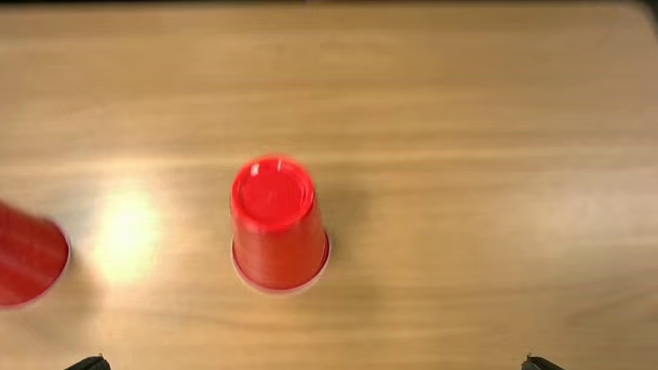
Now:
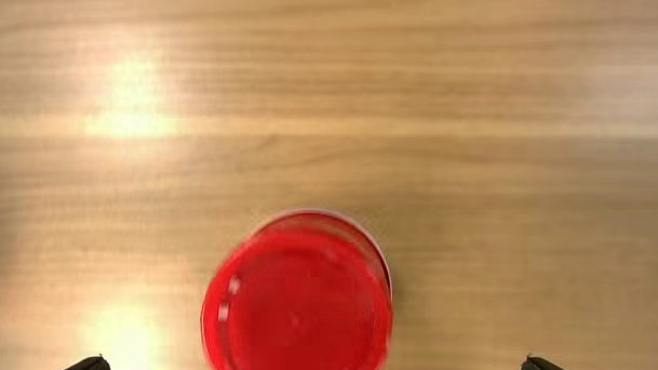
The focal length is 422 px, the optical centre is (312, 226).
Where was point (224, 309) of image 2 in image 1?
[242, 187]
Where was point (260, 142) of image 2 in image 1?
hidden
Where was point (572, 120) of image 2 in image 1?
[426, 152]
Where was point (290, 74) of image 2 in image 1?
[270, 134]
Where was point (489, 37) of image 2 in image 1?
[377, 114]
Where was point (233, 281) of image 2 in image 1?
[248, 176]
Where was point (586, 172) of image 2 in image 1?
[437, 177]
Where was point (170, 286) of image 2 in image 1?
[198, 247]
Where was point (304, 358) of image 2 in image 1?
[279, 204]
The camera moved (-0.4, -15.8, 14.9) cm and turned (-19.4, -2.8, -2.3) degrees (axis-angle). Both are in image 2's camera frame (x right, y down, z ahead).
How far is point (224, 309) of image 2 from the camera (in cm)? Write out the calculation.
Match in image 1: (242, 187)
Lens distortion: small
Corrected for the turn = (242, 187) rotated by (19.4, 2.8, 2.3) degrees = (262, 30)
Disparity in y = 30 − 309 = -279 px
Pixels from centre = 30 − 226 = -196 px
Depth = (focal length × move down − pixels from centre × move ahead) ÷ disparity = (422 × (-15.8) − (-196) × 14.9) ÷ (-279) = (-6667.6 − (-2920.4)) ÷ (-279) = -3747.2 ÷ (-279) = 13.4 cm
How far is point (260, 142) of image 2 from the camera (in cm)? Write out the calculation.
Match in image 1: hidden, so can't triangulate
Estimated depth ≈ 25.4 cm
